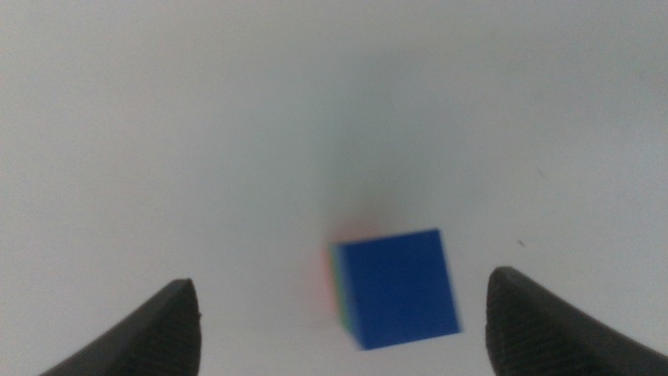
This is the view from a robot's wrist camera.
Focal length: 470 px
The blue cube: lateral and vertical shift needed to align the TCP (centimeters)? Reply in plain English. 3.0cm right and 8.4cm down in the gripper's own frame.
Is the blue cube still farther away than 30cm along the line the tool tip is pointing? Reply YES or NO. NO
